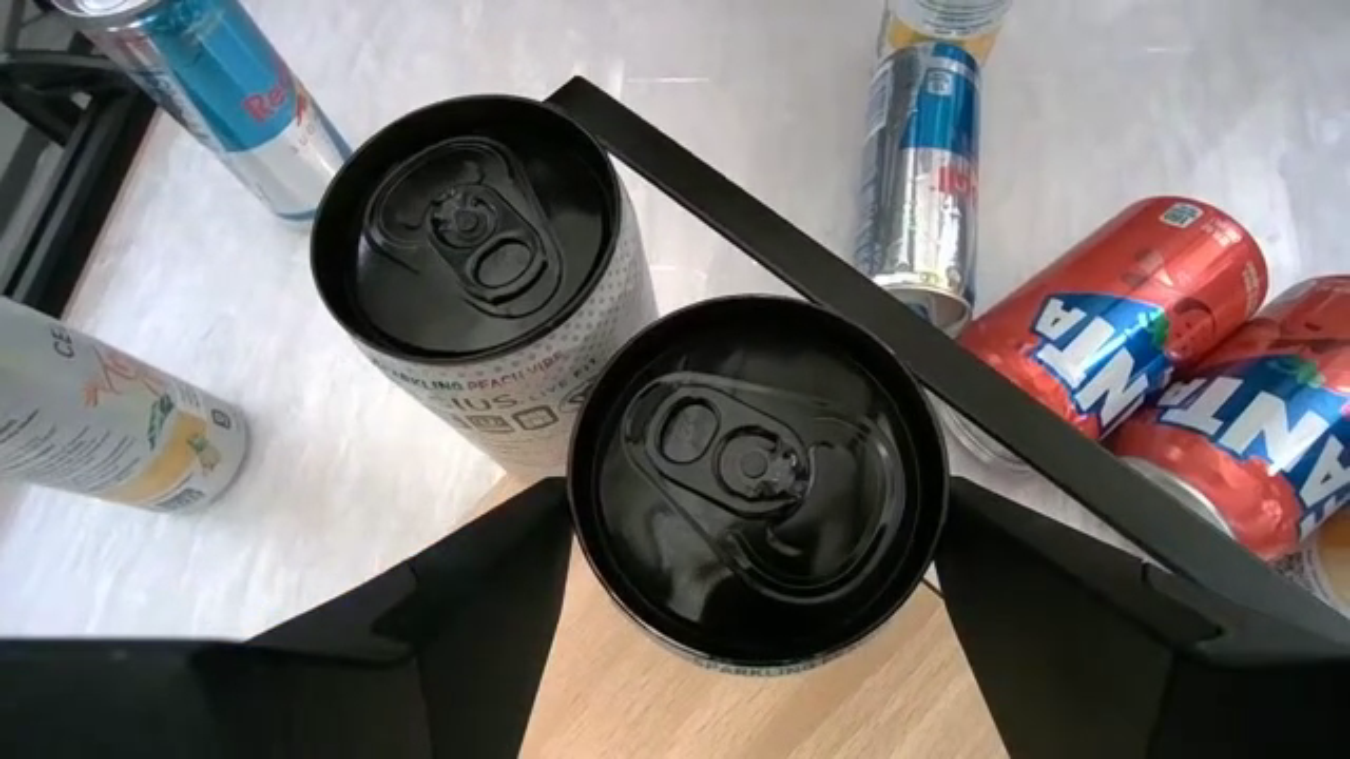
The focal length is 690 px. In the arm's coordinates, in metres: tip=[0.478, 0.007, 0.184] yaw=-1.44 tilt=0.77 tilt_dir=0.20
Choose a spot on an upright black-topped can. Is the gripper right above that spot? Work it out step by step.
Upright black-topped can: pixel (754, 483)
Where the gripper would land: (744, 505)
Gap right in the image: about 0.001 m
Gap up in the image: about 0.000 m
Image right, in the arm's axes = (cos(yaw), sin(yaw)) = (cos(-1.44), sin(-1.44)) = (0.130, -0.991)
Image up, in the arm's axes = (-sin(yaw), cos(yaw)) = (0.991, 0.130)
Move = gap right * image right + gap up * image up = 0.001 * (0.130, -0.991) + 0.000 * (0.991, 0.130) = (0.000, -0.001) m
New position = tip + move = (0.478, 0.007) + (0.000, -0.001) = (0.478, 0.006) m
Distance to move = sqrt(0.000^2 + (-0.001)^2) = 0.001 m
Lined up (within 0.02 m)? 0.001 < 0.02, so yes
